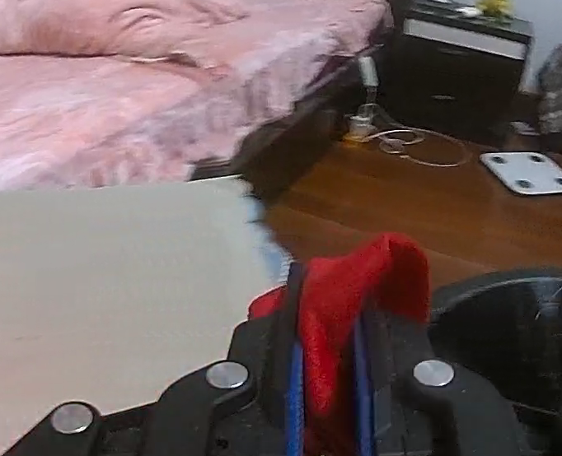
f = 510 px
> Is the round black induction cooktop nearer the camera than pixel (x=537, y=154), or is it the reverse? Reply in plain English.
There isn't a round black induction cooktop in this view.
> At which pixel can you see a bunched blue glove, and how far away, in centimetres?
I don't see a bunched blue glove.
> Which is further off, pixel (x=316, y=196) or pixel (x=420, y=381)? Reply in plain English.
My answer is pixel (x=316, y=196).
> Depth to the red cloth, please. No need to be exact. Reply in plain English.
Approximately 10 cm.
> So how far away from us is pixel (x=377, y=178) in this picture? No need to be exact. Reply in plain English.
That's 157 cm.
